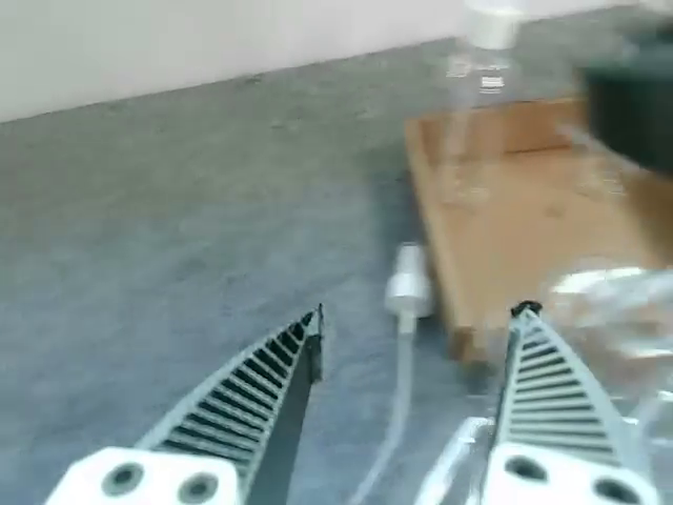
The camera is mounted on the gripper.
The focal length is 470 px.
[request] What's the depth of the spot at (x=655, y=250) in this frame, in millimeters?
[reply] Roughly 273 mm.
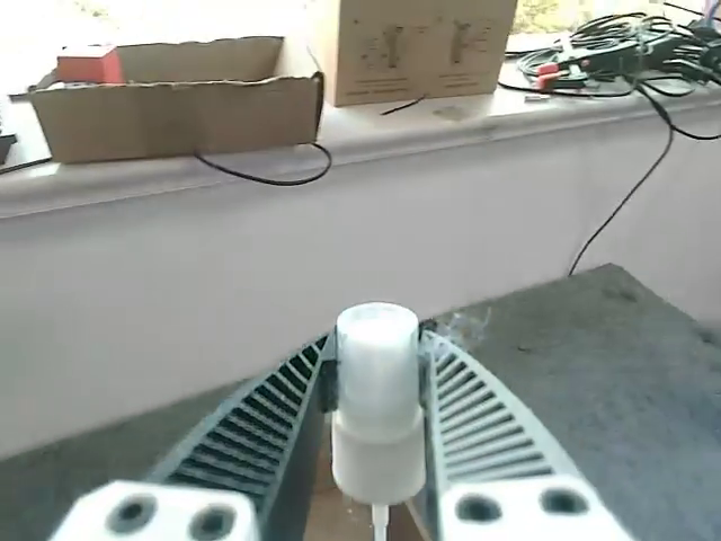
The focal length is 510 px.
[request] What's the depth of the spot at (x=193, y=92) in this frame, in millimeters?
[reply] Roughly 345 mm.
